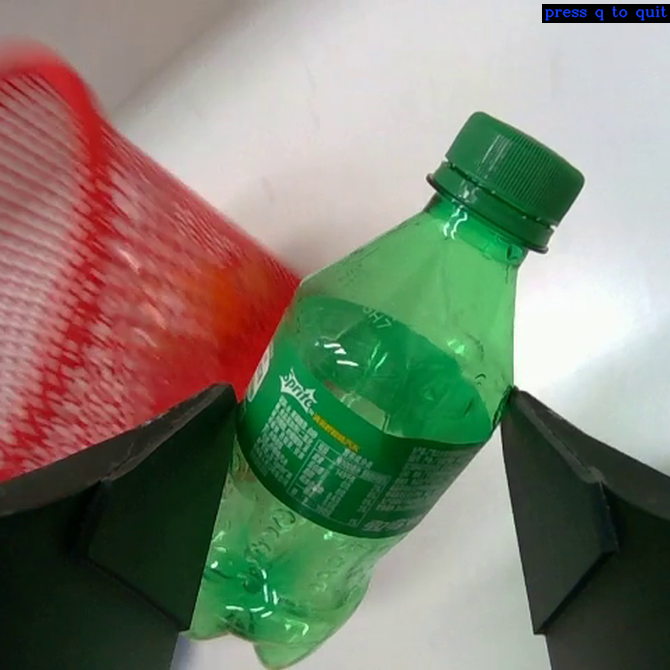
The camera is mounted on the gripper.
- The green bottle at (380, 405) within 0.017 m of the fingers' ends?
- no
